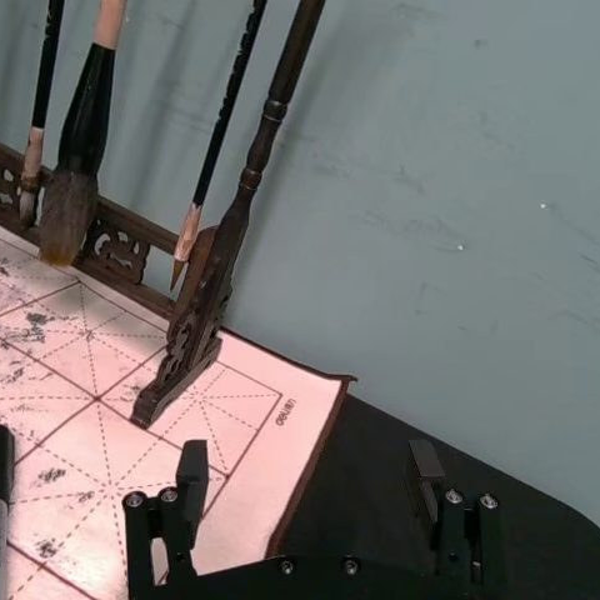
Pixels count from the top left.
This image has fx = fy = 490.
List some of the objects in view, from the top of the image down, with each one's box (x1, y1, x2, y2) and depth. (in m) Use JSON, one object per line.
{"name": "calligraphy brush", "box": [39, 0, 126, 265], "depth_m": 0.301}
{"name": "calligraphy brush", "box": [19, 0, 65, 226], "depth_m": 0.318}

